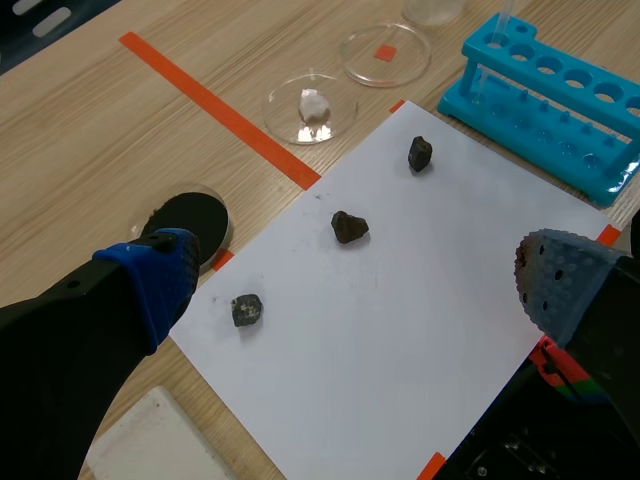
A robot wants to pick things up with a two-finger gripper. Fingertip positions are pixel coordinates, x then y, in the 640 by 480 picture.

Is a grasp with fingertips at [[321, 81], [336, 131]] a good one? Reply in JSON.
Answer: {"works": false, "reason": "slips"}

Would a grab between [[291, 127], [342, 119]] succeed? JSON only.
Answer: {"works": false, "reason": "slips"}

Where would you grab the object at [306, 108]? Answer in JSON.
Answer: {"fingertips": [[289, 113], [339, 104]]}

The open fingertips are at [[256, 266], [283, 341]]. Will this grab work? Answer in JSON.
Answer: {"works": false, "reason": "slips"}

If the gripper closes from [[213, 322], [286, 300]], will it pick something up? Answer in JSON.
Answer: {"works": true}

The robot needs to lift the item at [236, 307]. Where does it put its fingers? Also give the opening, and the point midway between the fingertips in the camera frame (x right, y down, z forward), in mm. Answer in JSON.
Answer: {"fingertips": [[226, 334], [273, 291]], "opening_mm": 46, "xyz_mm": [-54, 48, 289]}

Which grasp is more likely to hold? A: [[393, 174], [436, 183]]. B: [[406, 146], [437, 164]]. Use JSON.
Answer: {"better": "B", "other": "misses"}

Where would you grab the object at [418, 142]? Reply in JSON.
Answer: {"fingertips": [[395, 156], [443, 162]]}

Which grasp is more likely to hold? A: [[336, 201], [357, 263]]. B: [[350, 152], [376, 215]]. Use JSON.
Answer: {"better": "A", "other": "misses"}

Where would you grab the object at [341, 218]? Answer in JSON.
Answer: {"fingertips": [[318, 232], [381, 227]]}

